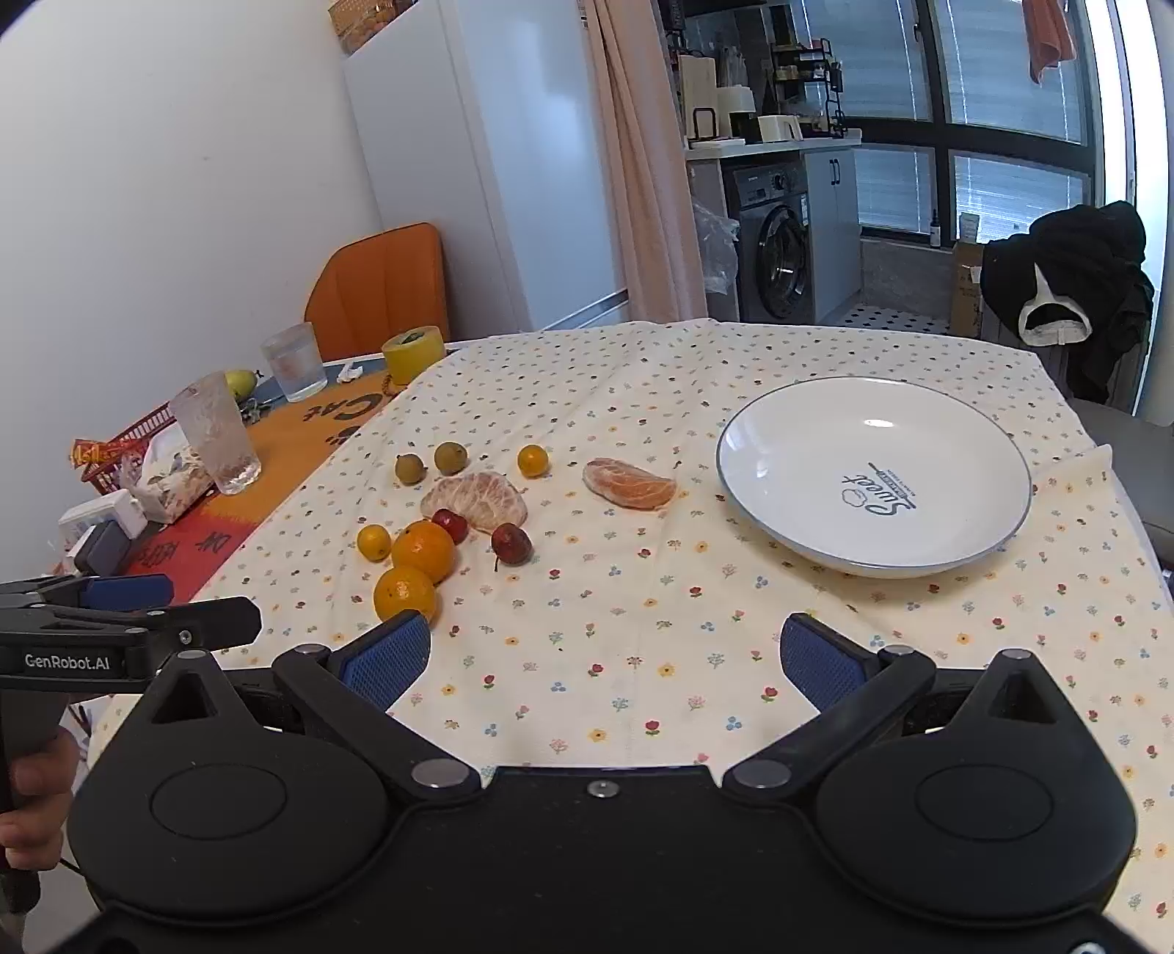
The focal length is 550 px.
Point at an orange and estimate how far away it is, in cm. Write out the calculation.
Position in the image: (425, 548)
Edge pixels: (397, 537), (453, 562)
Span in pixels = √((453 − 397)² + (562 − 537)²) = 61 px
Real span ≈ 3.9 cm
Depth = focal length × real span / span in pixels = 550 × 3.9 / 61 = 35.2 cm
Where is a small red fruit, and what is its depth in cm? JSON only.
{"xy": [454, 525], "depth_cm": 36.5}
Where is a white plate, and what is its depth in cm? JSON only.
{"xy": [874, 478], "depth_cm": 33.7}
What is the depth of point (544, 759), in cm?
22.7
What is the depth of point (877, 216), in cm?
231.8
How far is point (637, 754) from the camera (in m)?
0.223
